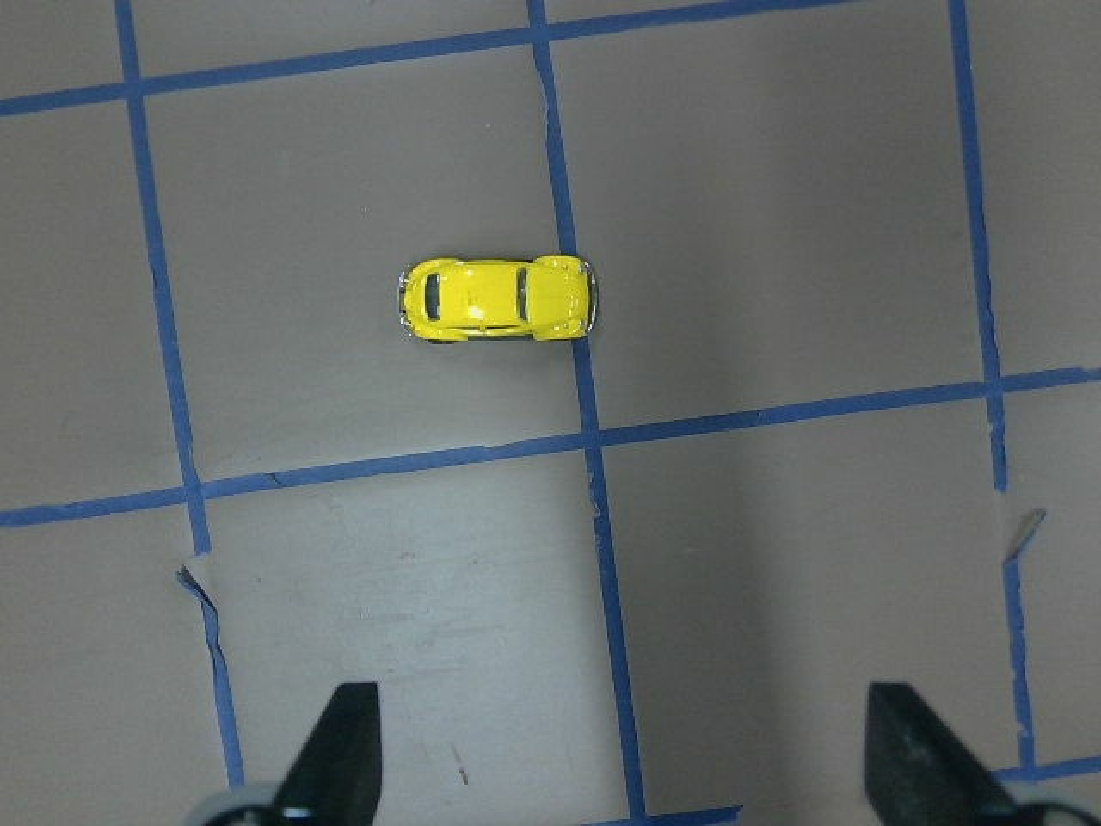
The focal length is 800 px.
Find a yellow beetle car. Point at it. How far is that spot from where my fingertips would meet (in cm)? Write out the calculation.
Where the fingertips would meet: at (616, 701), depth ≈ 16.0 cm
Yellow beetle car: at (453, 300), depth ≈ 44.9 cm
Forward = object depth - fingertip depth = 44.9 - 16.0 = 28.9 cm
Right of the fingertips ≈ -7.1 cm
Down from the fingertips ≈ -12.1 cm
Total distance = √(forward² + right² + down²) = √(28.9² + (-7.1)² + (-12.1)²) = 32.1 cm
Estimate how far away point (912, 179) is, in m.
0.469
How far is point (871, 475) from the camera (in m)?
0.479
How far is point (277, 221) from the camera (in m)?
0.471
